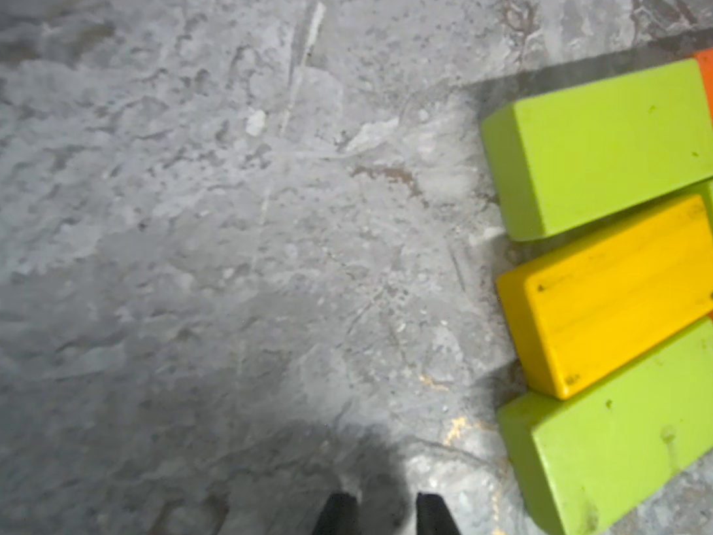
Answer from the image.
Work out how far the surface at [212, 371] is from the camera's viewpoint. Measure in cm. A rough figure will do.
9
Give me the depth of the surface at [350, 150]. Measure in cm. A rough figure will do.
10
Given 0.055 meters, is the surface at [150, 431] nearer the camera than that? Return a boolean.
false
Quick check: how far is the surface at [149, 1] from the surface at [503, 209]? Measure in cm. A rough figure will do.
8
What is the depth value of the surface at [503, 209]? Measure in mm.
105
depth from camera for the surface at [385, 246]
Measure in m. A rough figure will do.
0.10
